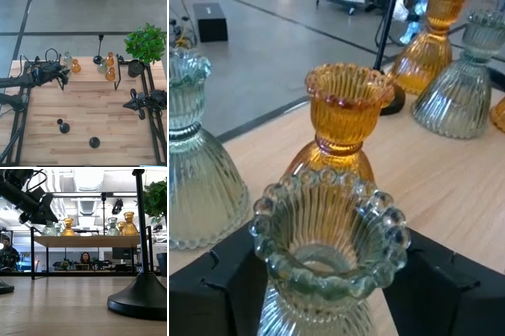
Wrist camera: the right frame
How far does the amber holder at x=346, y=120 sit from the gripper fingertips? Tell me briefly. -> Straight-line range from the fingertips to the amber holder at x=346, y=120: 1.8 inches.
